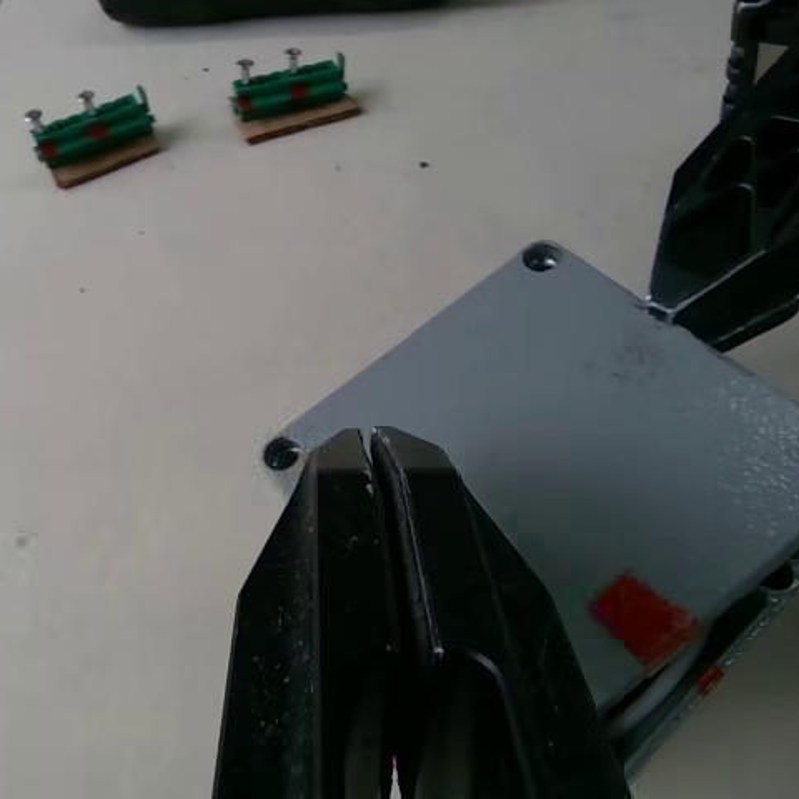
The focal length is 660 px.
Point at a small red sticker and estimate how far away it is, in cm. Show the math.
Location: (655, 628)
Endpoints: (611, 585), (676, 650)
Size in pixels = sqrt((676 - 611)^2 + (650 - 585)^2) = 92 px
True size ≈ 1.3 cm
Depth = focal length * true size / size in pixels = 660 * 1.3 / 92 = 9.3 cm
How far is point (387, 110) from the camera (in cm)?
27.1
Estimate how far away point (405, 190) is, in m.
0.244
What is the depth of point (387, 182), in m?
0.248
